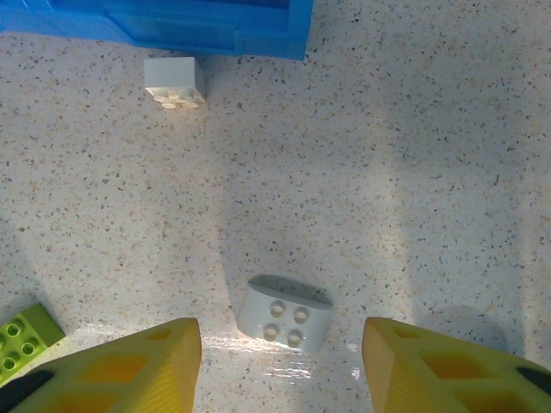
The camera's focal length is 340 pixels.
In the actual world, the surface at [360, 13] is how far from the surface at [386, 274]? Roughly is fine. Say it as you would aloud.

seven inches

How much distance separates the camera from the surface at [351, 198]? Roughly is fine. Say it as you would aloud.

nine inches

camera to the surface at [203, 198] distance pls
Roughly is fine. Say it as you would aloud.

nine inches

If I drew a straight line from the surface at [488, 62] to the surface at [351, 198], how long would it be? Roughly is fine. Say it as you would aloud.

five inches

For the log: distance between the surface at [203, 198] and the surface at [51, 274]? Roughly is fine. Say it as you would aloud.

five inches

Determine whether the surface at [488, 62] is positioned at a distance of less than 20 inches from the camera. Return a boolean.

true

Need depth of the surface at [360, 13] from the camera. Roughly is fine. Say it as you would aloud.

nine inches

What depth does the camera see the surface at [386, 274] at? Roughly is fine. Say it as you would aloud.

ten inches

